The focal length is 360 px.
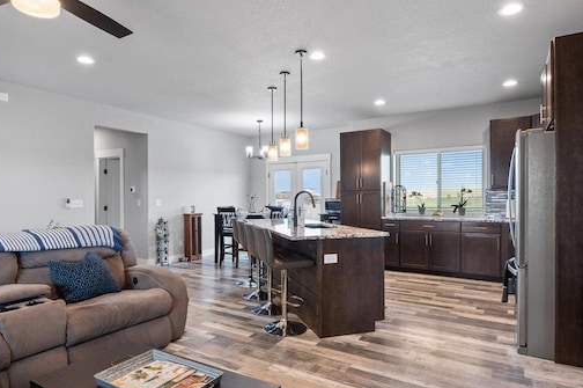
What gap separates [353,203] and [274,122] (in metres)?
2.40

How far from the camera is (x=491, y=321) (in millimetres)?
3456

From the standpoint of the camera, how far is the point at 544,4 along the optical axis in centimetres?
282

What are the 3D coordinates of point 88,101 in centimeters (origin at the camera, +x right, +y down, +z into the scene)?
(-321, -146, 572)

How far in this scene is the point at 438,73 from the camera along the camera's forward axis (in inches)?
173

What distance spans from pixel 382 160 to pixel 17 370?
535 centimetres

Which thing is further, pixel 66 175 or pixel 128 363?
pixel 66 175

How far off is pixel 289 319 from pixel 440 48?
125 inches

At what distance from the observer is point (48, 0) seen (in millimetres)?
2055

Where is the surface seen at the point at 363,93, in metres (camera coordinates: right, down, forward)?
(1.06, -1.47, 5.21)

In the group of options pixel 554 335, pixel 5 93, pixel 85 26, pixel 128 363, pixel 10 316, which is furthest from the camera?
pixel 5 93

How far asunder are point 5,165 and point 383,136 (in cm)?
560

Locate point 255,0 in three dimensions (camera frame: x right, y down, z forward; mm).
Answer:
(-278, -1477, 2759)

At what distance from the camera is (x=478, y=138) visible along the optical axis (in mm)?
5905

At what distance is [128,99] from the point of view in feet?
18.4

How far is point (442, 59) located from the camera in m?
3.97

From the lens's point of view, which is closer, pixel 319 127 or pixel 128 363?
pixel 128 363

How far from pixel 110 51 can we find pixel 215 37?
48.1 inches

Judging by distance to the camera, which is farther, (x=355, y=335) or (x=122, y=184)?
(x=122, y=184)

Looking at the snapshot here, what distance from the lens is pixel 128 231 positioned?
692cm

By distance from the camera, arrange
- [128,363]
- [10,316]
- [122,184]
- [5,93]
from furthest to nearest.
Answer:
[122,184], [5,93], [10,316], [128,363]

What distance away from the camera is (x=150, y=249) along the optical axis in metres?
6.65

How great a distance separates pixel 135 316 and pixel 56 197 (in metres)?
3.60
